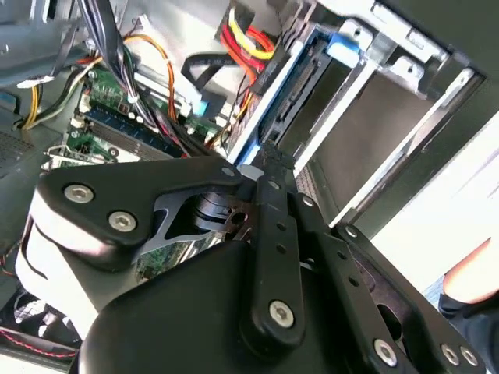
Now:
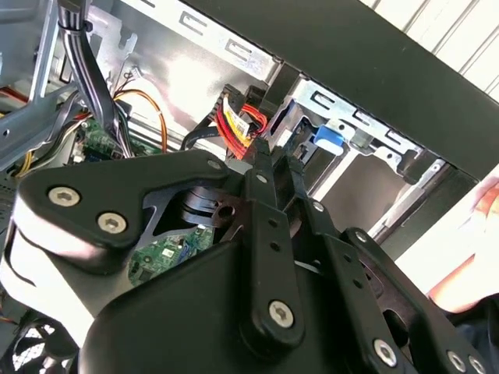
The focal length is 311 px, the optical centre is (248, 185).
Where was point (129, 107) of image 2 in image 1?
[137, 58]
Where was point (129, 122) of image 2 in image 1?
[137, 73]
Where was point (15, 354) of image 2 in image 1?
[16, 309]
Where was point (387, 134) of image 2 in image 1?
[409, 35]
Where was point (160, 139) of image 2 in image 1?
[167, 93]
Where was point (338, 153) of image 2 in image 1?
[353, 65]
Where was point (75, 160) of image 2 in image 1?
[81, 110]
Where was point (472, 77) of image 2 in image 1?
out of view
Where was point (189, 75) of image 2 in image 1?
[199, 23]
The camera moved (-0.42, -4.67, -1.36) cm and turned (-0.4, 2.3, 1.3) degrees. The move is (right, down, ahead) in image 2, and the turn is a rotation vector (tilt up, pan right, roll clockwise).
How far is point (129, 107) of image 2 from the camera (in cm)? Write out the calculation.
Same point in image 1: (137, 58)
Lens distortion: small
Without the rotation = (137, 58) rotated by (0.4, -2.3, -1.3) degrees = (119, 56)
Parallax in y = 56 − 107 = -51 px
Pixels from centre = 56 − 185 = -129 px
Depth = (focal length × move down − pixels from centre × move ahead) ÷ parallax = (311 × (-4.67) − (-129) × (-1.36)) ÷ (-51) = (-1452.37 − 175.44) ÷ (-51) = -1627.81 ÷ (-51) = 31.9 cm
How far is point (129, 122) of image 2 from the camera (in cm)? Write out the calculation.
Same point in image 1: (137, 73)
Lens distortion: small
Without the rotation = (137, 73) rotated by (0.4, -2.3, -1.3) degrees = (120, 72)
Parallax in y = 72 − 122 = -50 px
Pixels from centre = 72 − 185 = -113 px
Depth = (focal length × move down − pixels from centre × move ahead) ÷ parallax = (311 × (-4.67) − (-113) × (-1.36)) ÷ (-50) = (-1452.37 − 153.68) ÷ (-50) = -1606.05 ÷ (-50) = 32.1 cm
